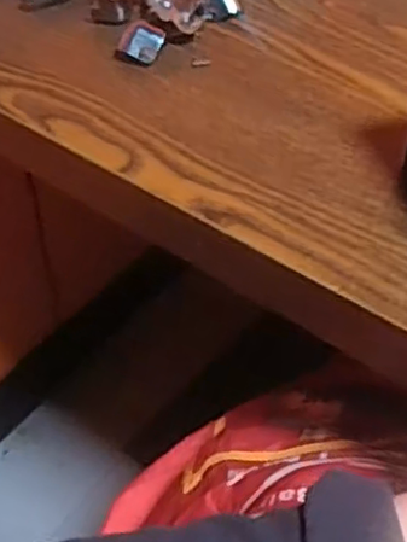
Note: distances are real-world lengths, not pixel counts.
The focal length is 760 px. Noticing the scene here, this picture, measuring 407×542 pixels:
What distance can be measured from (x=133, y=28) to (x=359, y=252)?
0.216 meters

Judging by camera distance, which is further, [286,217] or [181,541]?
[286,217]

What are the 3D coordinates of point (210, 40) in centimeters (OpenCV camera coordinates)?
(0.5, -15.4, 50.2)

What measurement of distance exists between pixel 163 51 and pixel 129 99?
49 millimetres

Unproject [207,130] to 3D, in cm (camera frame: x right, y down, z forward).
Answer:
(0.2, -8.2, 44.2)

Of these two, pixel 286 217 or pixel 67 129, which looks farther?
pixel 67 129

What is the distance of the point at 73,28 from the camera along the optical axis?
51.1cm

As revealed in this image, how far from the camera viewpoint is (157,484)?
1.840 ft

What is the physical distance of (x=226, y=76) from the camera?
479mm

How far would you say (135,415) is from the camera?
3.915ft

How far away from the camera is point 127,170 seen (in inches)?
16.41

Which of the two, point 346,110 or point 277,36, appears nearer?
point 346,110

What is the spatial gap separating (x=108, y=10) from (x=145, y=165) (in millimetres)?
149

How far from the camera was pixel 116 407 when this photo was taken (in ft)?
3.881

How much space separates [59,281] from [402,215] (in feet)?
2.415

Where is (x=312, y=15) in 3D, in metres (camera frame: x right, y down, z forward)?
(0.077, -0.183, 0.530)

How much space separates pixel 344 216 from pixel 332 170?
0.035m

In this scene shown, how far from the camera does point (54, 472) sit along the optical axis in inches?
45.24

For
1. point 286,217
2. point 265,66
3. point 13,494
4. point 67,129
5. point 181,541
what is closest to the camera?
point 181,541

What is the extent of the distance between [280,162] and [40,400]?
2.629ft

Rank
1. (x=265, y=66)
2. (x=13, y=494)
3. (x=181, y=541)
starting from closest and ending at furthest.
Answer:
(x=181, y=541)
(x=265, y=66)
(x=13, y=494)

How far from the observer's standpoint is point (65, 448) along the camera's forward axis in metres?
1.157

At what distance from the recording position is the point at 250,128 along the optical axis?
1.455 feet
